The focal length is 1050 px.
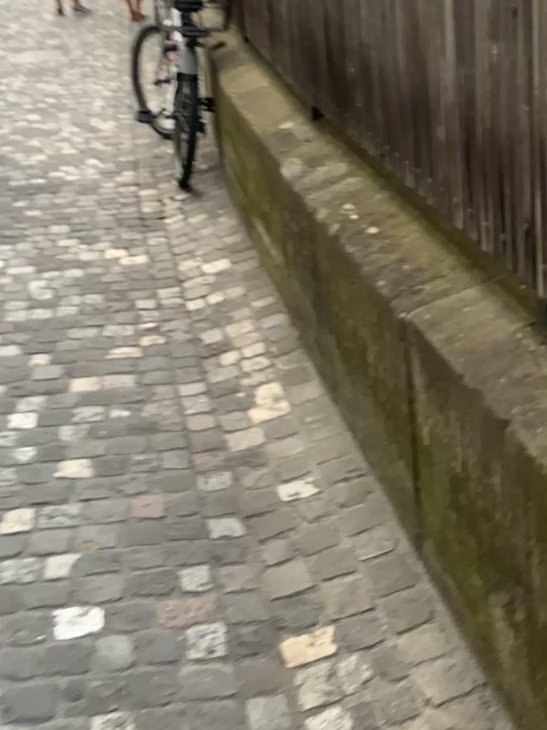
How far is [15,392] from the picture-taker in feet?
10.4

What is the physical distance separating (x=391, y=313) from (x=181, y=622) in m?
0.76

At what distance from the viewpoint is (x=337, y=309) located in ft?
8.07

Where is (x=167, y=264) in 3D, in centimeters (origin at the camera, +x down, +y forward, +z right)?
(-39, 407, -42)

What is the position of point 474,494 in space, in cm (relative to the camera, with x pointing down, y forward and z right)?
(21, 177, 33)

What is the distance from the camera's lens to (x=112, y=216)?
15.4 ft

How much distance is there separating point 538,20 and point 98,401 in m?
1.91

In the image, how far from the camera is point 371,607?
215 centimetres

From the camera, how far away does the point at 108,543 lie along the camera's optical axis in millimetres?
2449

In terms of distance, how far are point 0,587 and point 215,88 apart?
276cm

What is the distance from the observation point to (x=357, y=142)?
283 cm

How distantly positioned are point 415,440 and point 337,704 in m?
0.50

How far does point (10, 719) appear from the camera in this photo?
1959 mm

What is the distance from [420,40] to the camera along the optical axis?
2.06 metres

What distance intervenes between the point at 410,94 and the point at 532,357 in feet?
2.35

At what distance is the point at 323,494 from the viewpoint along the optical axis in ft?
8.28

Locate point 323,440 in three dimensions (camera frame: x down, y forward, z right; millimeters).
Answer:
(193, 2737, 126)
